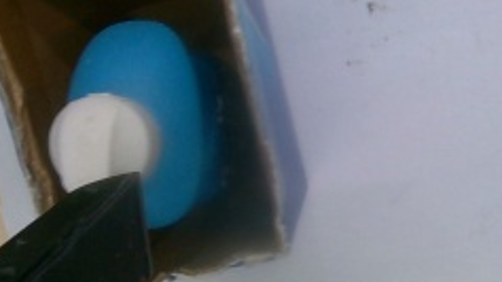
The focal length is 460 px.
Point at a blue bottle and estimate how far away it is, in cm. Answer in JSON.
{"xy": [147, 126], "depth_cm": 15.4}
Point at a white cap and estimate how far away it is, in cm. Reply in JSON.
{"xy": [102, 143], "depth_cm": 14.0}
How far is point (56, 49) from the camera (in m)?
0.218
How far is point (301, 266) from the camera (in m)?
0.357
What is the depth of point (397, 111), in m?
0.340
